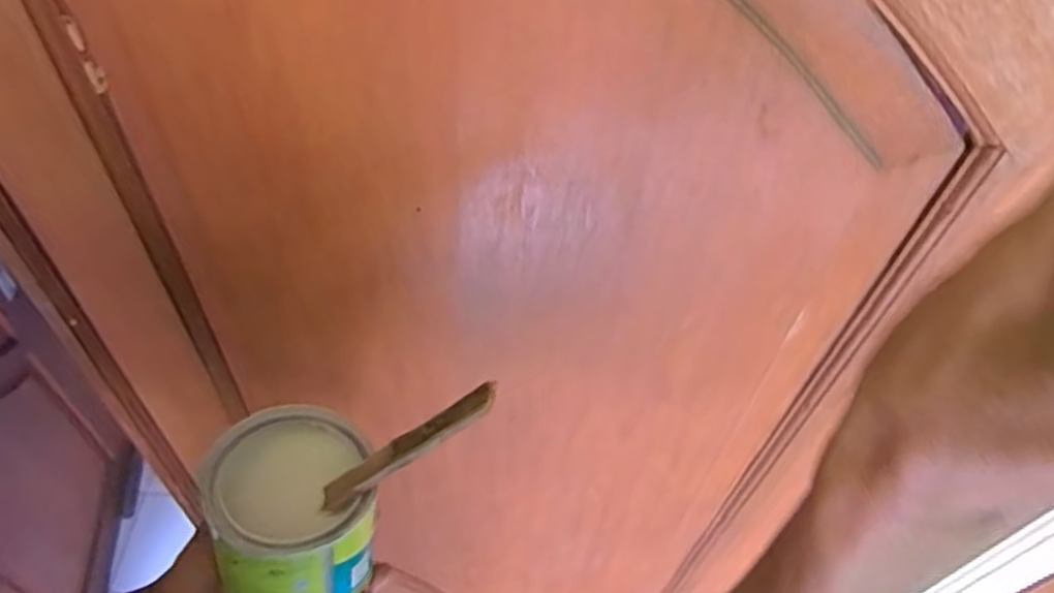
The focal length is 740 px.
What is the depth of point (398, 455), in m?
0.43
